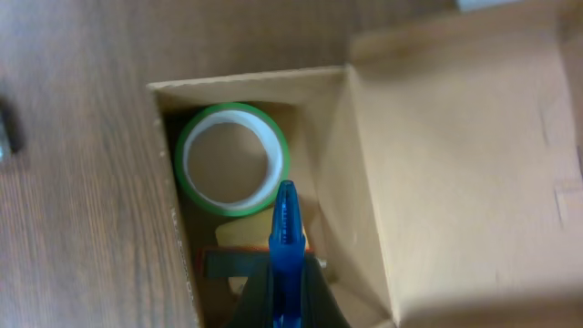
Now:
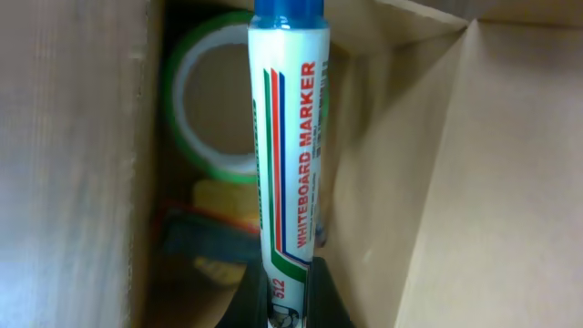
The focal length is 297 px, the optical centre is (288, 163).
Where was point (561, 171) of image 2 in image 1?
[438, 133]
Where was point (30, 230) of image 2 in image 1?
[107, 304]
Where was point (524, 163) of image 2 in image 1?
[415, 136]
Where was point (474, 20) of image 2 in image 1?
[348, 64]
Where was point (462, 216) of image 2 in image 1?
[394, 183]
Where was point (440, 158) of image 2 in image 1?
[365, 151]
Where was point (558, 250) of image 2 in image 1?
[460, 182]
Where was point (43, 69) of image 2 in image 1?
[91, 185]
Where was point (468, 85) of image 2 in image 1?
[362, 102]
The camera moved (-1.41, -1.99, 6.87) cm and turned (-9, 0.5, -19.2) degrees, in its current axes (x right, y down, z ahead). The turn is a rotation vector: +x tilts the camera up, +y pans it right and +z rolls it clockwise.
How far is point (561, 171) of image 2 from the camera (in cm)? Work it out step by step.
In image 1: (438, 133)
Lens distortion: small
With the camera's turn undone = (438, 133) rotated by (9, -0.5, 19.2) degrees = (446, 138)
Disparity in x = 446 − 561 = -115 px
Pixels from centre = 446 − 288 = 158 px
Depth = (focal length × move right − pixels from centre × move ahead) / disparity = (297 × (-1.41) − 158 × 6.87) / (-115) = (-418.77 − 1085.46) / (-115) = -1504.23 / (-115) = 13.1 cm
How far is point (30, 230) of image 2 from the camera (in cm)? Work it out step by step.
In image 1: (107, 304)
Lens distortion: small
With the camera's turn undone = (107, 304) rotated by (9, -0.5, 19.2) degrees = (84, 188)
Disparity in x = 84 − 30 = 54 px
Pixels from centre = 84 − 288 = -204 px
Depth = (focal length × move right − pixels from centre × move ahead) / disparity = (297 × (-1.41) − (-204) × 6.87) / 54 = (-418.77 − (-1401.48)) / 54 = 982.71 / 54 = 18.2 cm
